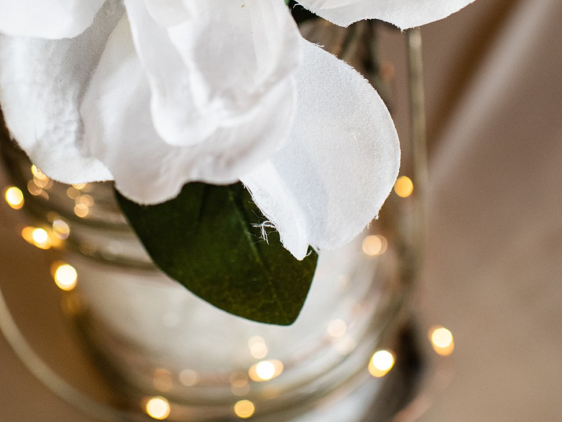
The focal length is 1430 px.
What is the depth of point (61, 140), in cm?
27.1
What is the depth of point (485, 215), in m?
0.490
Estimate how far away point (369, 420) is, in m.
0.466
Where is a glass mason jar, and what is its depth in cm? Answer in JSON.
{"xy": [236, 362], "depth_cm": 41.8}
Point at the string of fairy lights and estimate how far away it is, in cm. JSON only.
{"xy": [255, 342], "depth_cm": 40.7}
